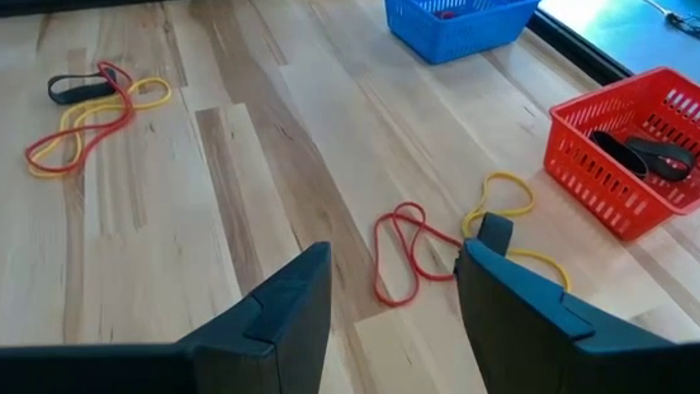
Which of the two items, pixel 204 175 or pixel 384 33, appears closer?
pixel 204 175

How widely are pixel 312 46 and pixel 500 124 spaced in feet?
0.707

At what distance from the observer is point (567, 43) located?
45.6cm

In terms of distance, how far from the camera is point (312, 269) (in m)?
0.083

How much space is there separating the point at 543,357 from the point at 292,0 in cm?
53.4

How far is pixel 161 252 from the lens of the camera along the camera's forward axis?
0.896 ft

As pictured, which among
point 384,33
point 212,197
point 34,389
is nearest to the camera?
point 34,389

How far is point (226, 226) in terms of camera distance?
0.289m

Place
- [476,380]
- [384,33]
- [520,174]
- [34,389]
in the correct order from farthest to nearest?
[384,33] > [520,174] > [476,380] > [34,389]

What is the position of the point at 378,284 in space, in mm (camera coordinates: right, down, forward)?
(19, 56, 268)

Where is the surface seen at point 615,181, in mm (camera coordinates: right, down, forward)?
(184, -11, 278)

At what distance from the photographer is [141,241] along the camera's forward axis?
0.912ft

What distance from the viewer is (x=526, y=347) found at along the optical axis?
0.069 meters

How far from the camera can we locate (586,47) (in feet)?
1.454

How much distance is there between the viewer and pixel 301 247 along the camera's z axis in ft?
0.925

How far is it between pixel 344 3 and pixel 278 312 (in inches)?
20.52

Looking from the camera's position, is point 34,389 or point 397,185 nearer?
point 34,389

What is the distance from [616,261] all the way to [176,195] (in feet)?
1.054

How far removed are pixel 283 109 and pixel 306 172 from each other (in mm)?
81

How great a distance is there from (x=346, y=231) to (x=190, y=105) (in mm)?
193

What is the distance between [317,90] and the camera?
395mm

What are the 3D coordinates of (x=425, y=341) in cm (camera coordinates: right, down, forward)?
(4.5, 8.6, 24.5)
